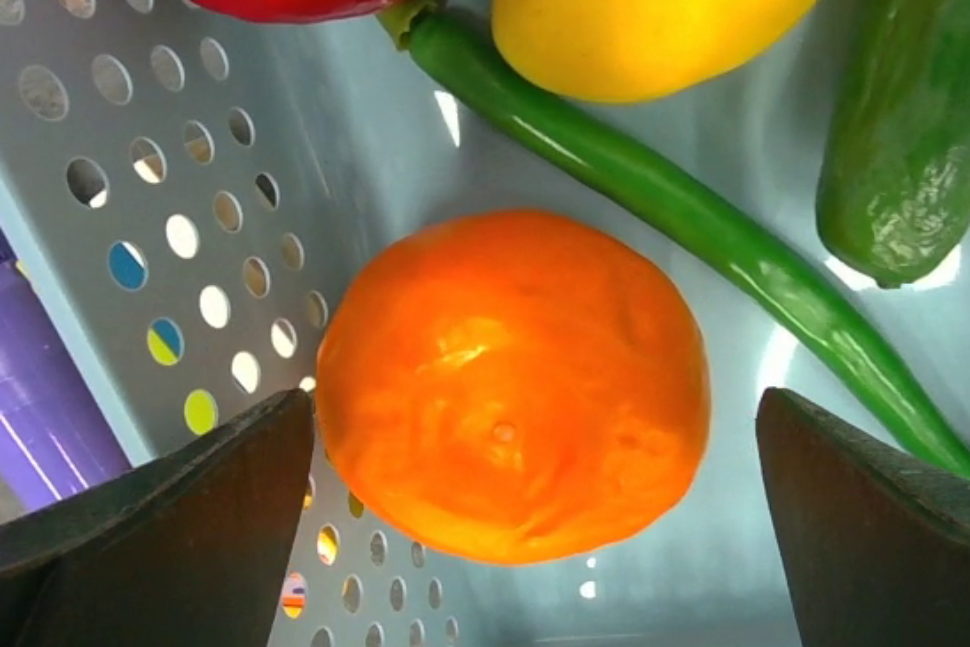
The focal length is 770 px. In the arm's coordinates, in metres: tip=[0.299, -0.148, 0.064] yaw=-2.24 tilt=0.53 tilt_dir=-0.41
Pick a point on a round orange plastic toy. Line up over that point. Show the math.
Round orange plastic toy: pixel (513, 369)
Going straight down, the gripper lands at: (534, 409)
Error right in the image ≈ -0.003 m
Error up in the image ≈ 0.010 m
Image right, in the arm's axes = (cos(yaw), sin(yaw)) = (cos(-2.24), sin(-2.24)) = (-0.620, -0.784)
Image up, in the arm's axes = (-sin(yaw), cos(yaw)) = (0.784, -0.620)
Move = error right · image right + error up · image up = -0.003 · (-0.620, -0.784) + 0.010 · (0.784, -0.620) = (0.010, -0.004) m
New position = tip + move = (0.299, -0.148) + (0.010, -0.004) = (0.309, -0.152) m
Distance to move = √(0.010² + (-0.004)²) = 0.011 m
Lined up before the move (within 0.02 m)? 0.011 < 0.02, so yes
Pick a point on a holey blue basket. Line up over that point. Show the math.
Holey blue basket: pixel (210, 153)
Going straight down, the gripper lands at: (534, 409)
Error right in the image ≈ -0.069 m
Error up in the image ≈ 0.046 m
Image right, in the arm's axes = (cos(yaw), sin(yaw)) = (cos(-2.24), sin(-2.24)) = (-0.620, -0.784)
Image up, in the arm's axes = (-sin(yaw), cos(yaw)) = (0.784, -0.620)
Move = error right · image right + error up · image up = -0.069 · (-0.620, -0.784) + 0.046 · (0.784, -0.620) = (0.079, 0.026) m
New position = tip + move = (0.299, -0.148) + (0.079, 0.026) = (0.378, -0.122) m
Distance to move = √(0.079² + 0.026²) = 0.083 m
Lined up before the move (within 0.02 m)? 0.083 ≥ 0.02, so no
